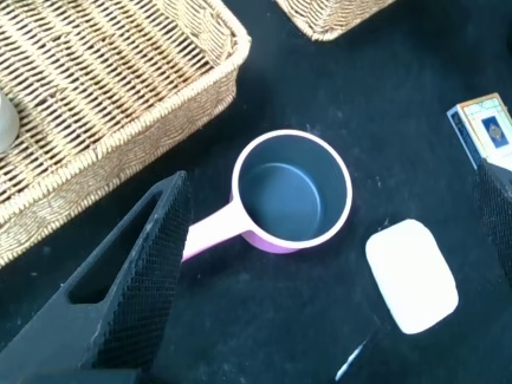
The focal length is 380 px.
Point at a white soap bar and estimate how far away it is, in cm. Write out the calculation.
Pixel: (404, 256)
Edges: (389, 228), (435, 321)
Size in pixels = sqrt((435 - 389)^2 + (321 - 228)^2) = 104 px
Physical size ≈ 8.2 cm
Depth = focal length * physical size / size in pixels = 380 * 8.2 / 104 = 30.0 cm
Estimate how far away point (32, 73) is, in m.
0.287
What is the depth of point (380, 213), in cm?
34.1
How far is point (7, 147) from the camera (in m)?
0.257
